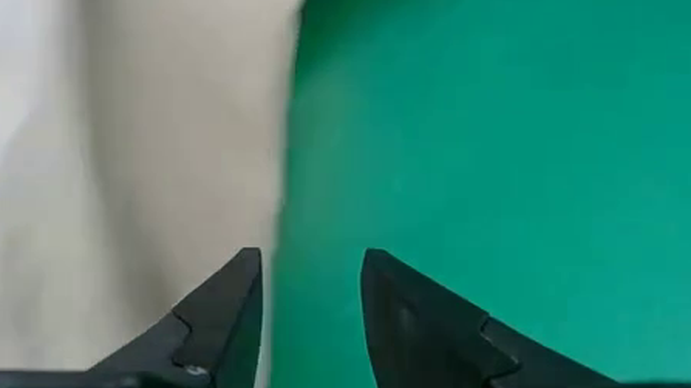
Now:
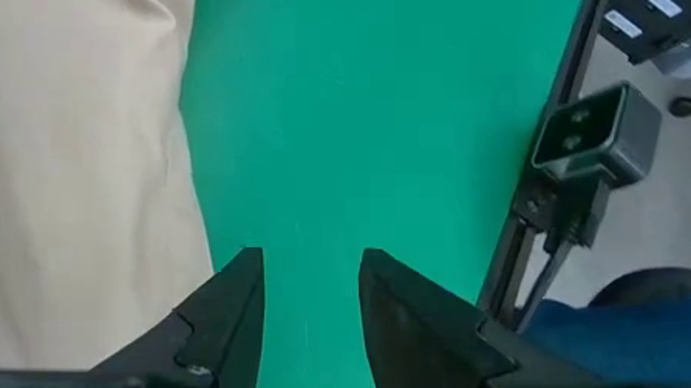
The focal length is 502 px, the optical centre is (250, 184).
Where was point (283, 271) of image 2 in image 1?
out of view
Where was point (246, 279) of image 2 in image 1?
on the gripper
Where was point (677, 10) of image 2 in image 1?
out of view
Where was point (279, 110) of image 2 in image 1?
[529, 213]
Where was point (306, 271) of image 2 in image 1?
out of view
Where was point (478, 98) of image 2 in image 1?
out of view
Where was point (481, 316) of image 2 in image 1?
on the gripper
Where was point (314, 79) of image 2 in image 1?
[572, 173]
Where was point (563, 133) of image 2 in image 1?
out of view
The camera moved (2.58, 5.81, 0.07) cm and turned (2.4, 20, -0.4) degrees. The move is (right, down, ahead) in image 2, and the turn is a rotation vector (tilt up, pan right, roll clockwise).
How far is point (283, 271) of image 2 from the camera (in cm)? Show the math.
In image 1: out of view, so can't triangulate
Depth by eye ~ 21.7 cm
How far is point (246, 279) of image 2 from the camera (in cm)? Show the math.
In image 1: it moves with the camera, so can't triangulate
Depth by eye ~ 8.7 cm
